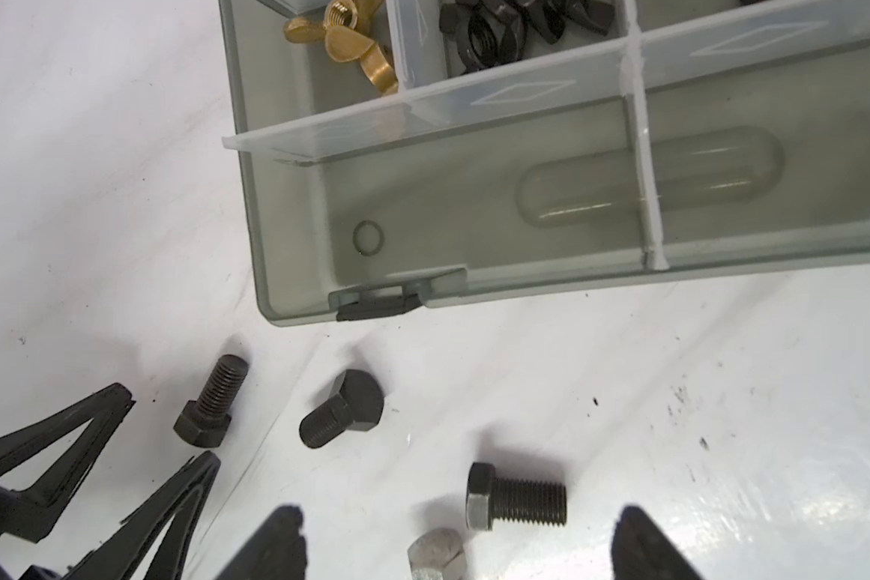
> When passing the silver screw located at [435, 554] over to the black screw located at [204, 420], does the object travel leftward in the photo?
yes
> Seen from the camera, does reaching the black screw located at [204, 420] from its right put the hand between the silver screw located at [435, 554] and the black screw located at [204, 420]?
yes
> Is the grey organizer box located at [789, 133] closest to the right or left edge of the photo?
right
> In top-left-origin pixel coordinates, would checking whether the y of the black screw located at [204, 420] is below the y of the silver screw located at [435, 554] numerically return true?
yes
